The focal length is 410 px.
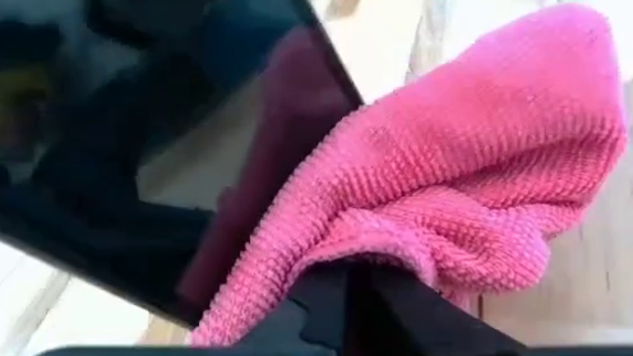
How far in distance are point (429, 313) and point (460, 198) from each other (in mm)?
45

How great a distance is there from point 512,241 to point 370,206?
0.04 m

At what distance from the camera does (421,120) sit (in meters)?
0.11

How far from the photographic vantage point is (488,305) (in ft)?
0.39

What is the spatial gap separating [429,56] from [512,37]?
10.9 centimetres

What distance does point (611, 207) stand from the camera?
0.409 ft

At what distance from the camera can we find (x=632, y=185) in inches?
4.99

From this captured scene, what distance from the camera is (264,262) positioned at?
0.298ft

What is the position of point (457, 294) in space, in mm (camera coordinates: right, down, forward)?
(36, 30, 105)

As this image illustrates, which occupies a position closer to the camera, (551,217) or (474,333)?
(474,333)

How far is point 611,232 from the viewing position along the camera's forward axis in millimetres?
119

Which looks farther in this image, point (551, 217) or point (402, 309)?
point (551, 217)

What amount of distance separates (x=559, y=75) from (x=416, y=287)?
6.9 cm

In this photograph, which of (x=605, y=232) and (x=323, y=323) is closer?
(x=323, y=323)

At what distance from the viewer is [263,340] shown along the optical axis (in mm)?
59

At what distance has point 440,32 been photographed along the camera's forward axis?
0.23 meters

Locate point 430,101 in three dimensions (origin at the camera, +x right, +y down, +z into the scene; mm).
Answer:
(30, -20, 109)

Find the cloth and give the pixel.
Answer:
(414, 262)
